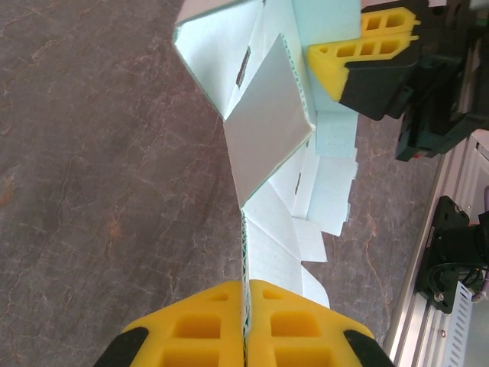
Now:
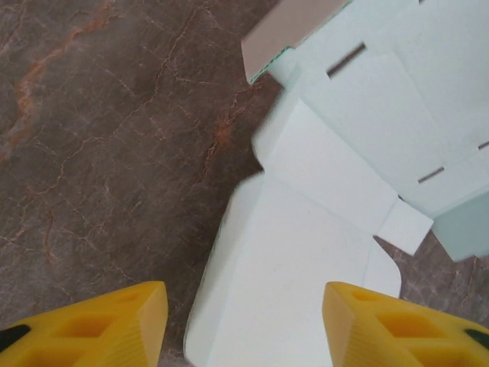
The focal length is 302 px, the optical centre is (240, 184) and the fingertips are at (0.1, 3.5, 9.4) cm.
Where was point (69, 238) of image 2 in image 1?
[28, 340]
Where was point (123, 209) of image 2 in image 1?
[60, 306]
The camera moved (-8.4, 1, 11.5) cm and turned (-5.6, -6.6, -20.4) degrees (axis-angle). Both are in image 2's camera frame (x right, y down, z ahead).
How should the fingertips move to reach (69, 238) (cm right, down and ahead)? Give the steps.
Match in image 1: (28, 340)
Lens distortion: small, but the parallax is too slight for a reliable depth
Depth ≈ 16.5 cm
Right of the camera = (x - centre x) · depth / focal length = (69 - 240) · 16.5 / 302 = -9.3 cm
Down from the camera = (y - centre y) · depth / focal length = (238 - 184) · 16.5 / 302 = 3.0 cm
From the fingertips = (right, down, depth) - fingertips = (-9.3, 3.0, 16.5) - (0.1, 3.5, 9.4) = (-9.4, -0.5, 7.1) cm
Between the fingers? no
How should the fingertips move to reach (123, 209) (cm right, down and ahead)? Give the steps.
Match in image 1: (60, 306)
Lens distortion: small, but the parallax is too slight for a reliable depth
Depth ≈ 17.7 cm
Right of the camera = (x - centre x) · depth / focal length = (123 - 240) · 17.7 / 302 = -6.9 cm
Down from the camera = (y - centre y) · depth / focal length = (209 - 184) · 17.7 / 302 = 1.5 cm
From the fingertips = (right, down, depth) - fingertips = (-6.9, 1.5, 17.7) - (0.1, 3.5, 9.4) = (-7.0, -2.0, 8.3) cm
Between the fingers? no
